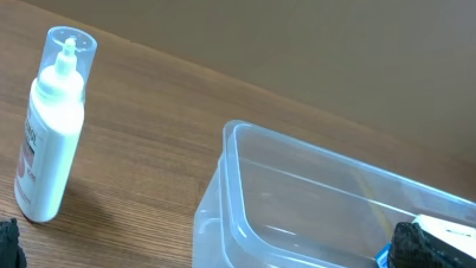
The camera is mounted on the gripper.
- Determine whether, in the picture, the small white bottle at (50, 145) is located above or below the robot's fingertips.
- above
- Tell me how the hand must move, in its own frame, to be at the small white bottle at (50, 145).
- 9.8 centimeters left; 5.6 centimeters down; 13.4 centimeters forward
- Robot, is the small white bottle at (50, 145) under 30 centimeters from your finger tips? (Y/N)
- Y
